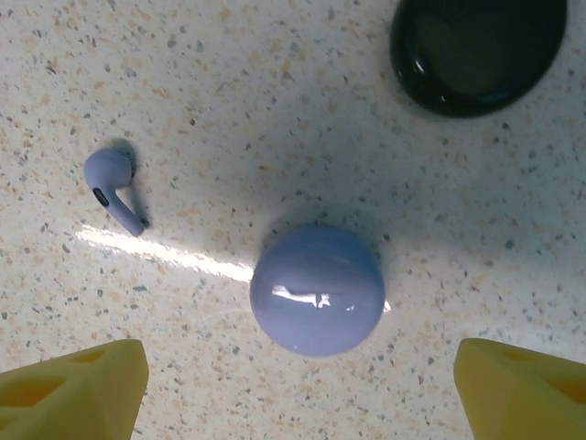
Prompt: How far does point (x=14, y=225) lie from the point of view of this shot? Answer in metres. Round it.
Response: 0.14

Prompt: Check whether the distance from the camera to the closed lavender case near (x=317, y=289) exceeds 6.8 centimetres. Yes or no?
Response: yes

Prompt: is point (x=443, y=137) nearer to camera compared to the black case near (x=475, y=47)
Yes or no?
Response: no

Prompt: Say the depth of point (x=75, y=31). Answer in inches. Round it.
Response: 5

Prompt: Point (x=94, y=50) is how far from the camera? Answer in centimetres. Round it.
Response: 13

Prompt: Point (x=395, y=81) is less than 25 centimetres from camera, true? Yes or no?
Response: yes

